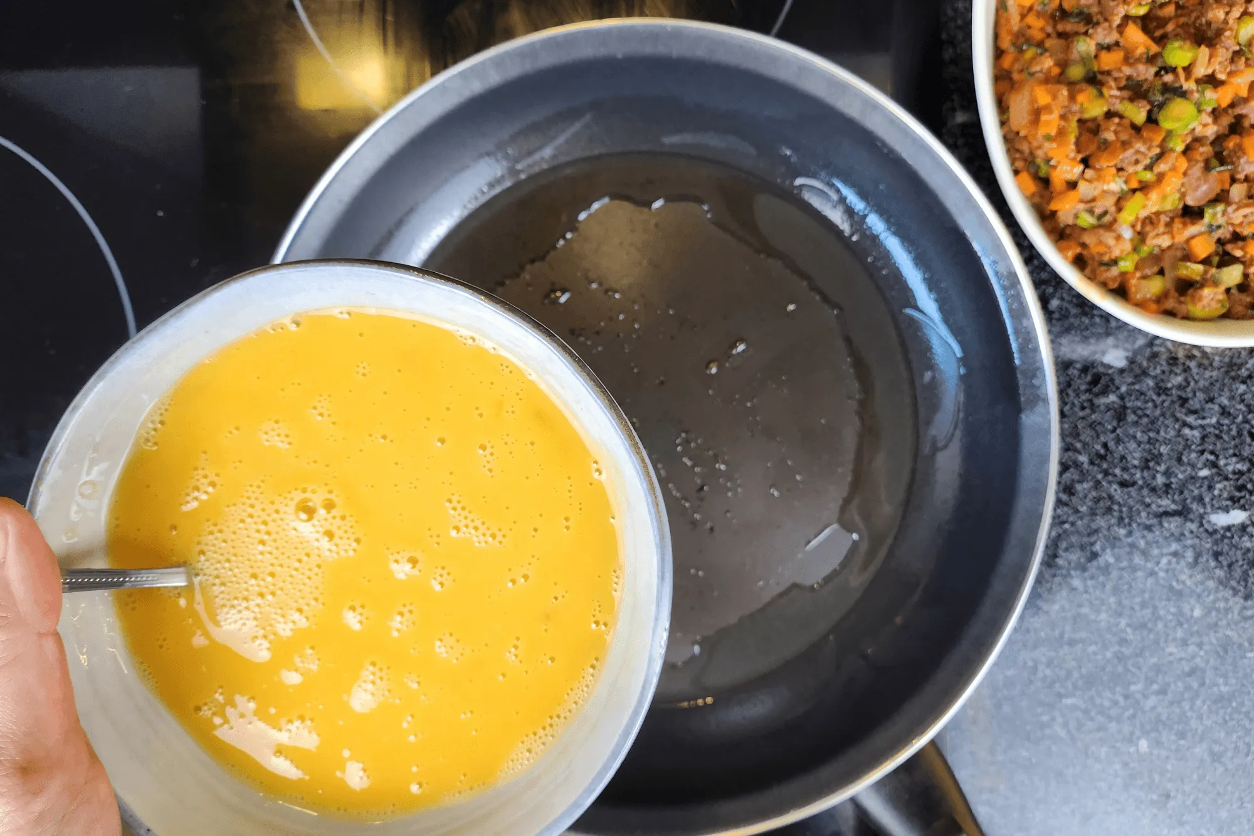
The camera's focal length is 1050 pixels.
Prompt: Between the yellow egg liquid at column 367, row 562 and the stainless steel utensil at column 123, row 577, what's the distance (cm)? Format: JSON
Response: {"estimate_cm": 5.7}

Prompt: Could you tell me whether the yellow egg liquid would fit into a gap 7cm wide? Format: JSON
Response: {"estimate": false}

